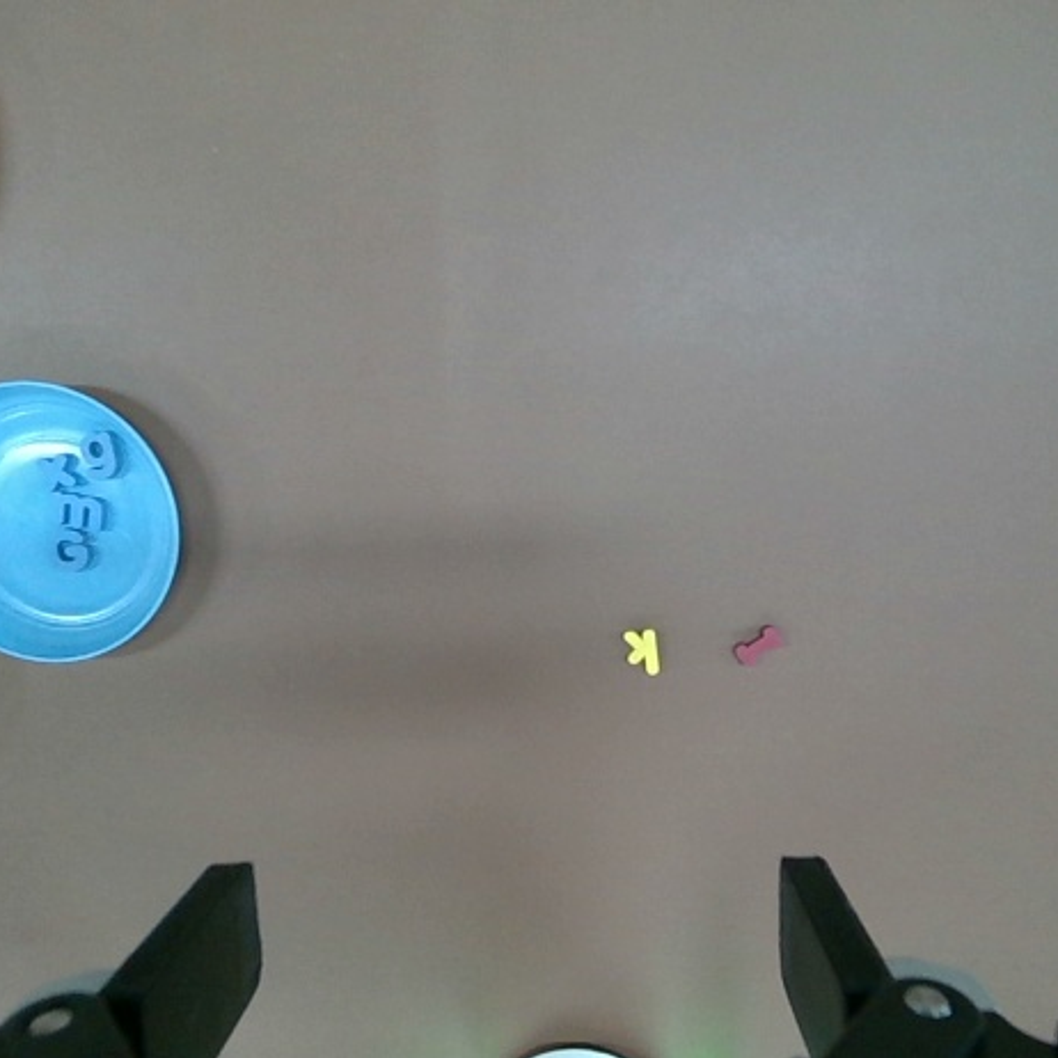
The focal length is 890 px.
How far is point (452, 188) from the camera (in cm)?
58.4
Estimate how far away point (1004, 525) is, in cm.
61.2
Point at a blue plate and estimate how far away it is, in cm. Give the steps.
Pixel: (40, 520)
Opposite edges: (40, 383), (40, 660)
Size in the image = 660 - 383 = 277 px
Actual size ≈ 19.7 cm
Depth = focal length × actual size / size in the image = 890 × 19.7 / 277 = 63.3 cm
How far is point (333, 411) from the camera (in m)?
0.61
